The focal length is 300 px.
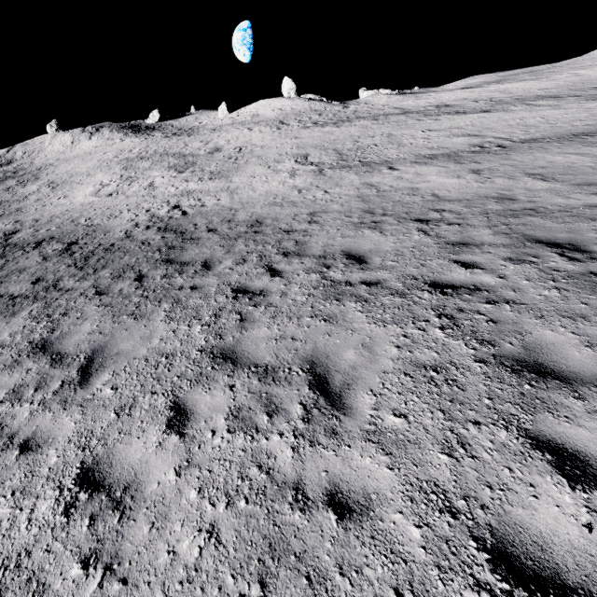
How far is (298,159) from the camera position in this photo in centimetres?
2192

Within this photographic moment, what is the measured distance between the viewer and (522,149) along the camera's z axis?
14227 mm

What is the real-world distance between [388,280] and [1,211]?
33160 millimetres

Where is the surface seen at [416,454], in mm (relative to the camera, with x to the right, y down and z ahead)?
(1157, 1531, 2926)

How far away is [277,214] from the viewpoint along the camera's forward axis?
40.6 feet

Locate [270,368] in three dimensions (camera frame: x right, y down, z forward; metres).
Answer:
(-0.40, 1.03, 4.35)

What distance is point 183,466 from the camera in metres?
3.27

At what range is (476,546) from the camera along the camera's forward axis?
227 cm

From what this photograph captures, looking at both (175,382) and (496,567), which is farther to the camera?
(175,382)

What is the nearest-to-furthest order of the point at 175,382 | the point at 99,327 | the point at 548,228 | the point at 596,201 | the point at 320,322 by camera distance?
the point at 175,382
the point at 320,322
the point at 99,327
the point at 548,228
the point at 596,201

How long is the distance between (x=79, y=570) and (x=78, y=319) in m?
5.47

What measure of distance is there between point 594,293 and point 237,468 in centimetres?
564

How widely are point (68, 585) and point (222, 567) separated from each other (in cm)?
135

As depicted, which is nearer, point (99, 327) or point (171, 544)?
point (171, 544)

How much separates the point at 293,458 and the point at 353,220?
8.27 meters

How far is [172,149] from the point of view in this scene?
3697 cm

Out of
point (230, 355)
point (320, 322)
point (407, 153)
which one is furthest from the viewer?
point (407, 153)

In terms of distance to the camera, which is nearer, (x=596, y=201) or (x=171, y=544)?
(x=171, y=544)

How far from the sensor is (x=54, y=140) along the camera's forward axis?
173 feet

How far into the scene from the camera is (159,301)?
688 cm

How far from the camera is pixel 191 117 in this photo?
6294 cm

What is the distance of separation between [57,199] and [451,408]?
1326 inches

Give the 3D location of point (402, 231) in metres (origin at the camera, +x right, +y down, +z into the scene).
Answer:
(2.88, -1.85, 8.27)
